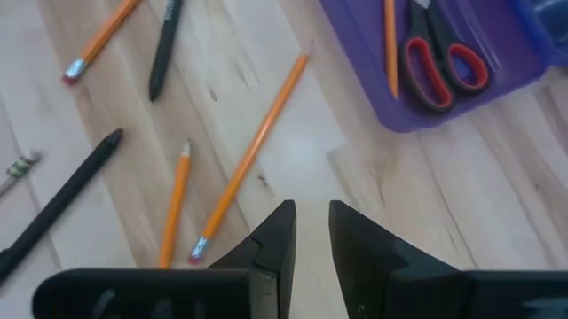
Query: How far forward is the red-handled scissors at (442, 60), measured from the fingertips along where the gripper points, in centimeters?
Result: 15.7 cm
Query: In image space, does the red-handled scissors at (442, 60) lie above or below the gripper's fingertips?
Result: Above
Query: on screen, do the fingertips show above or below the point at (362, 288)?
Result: Above
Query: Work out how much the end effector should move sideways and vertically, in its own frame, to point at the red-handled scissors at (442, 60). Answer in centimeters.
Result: Right: 11.9 cm, up: 5.1 cm
